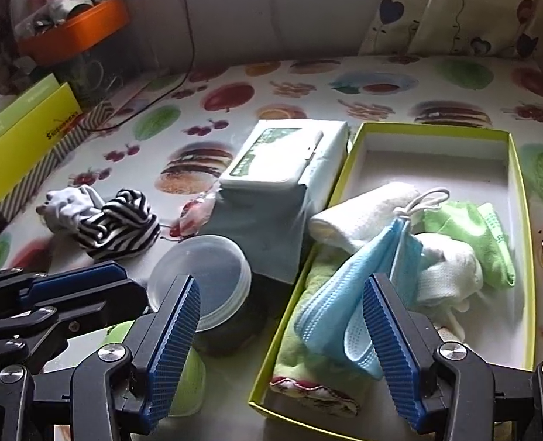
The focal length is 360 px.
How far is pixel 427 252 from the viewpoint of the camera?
204 millimetres

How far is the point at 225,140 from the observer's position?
0.455m

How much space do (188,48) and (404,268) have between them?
2.305 feet

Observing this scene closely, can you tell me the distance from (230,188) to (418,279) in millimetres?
150

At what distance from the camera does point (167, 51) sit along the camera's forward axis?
0.728m

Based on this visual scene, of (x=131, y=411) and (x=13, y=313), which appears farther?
(x=13, y=313)

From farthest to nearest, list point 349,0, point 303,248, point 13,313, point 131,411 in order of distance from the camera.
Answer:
point 349,0 > point 303,248 > point 13,313 > point 131,411

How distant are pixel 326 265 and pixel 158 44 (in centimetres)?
71.2

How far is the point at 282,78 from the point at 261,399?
1.609 feet

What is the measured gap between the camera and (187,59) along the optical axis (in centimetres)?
72.3

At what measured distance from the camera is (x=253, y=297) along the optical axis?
9.91 inches

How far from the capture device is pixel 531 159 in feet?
0.955

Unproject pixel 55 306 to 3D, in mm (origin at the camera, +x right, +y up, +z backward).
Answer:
(-92, -39, -132)

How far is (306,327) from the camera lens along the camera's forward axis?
187 mm

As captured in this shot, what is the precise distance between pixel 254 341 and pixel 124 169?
330mm

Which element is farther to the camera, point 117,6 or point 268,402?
point 117,6

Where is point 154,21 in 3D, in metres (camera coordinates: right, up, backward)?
(-0.265, 0.439, -0.684)

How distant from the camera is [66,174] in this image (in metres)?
0.505

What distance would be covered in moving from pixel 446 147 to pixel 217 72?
0.480 metres

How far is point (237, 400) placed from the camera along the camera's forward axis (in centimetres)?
22.1

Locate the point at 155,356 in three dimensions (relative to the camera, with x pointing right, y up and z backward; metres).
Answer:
(-0.028, -0.033, -0.080)

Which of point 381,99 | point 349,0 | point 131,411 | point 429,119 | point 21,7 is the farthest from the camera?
point 21,7

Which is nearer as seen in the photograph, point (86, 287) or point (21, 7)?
point (86, 287)
